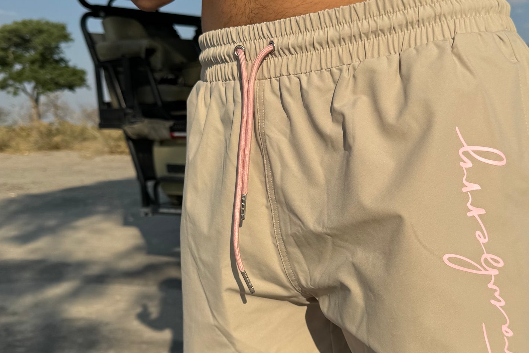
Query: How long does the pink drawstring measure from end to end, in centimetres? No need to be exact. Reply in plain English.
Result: Looks like 27 cm.
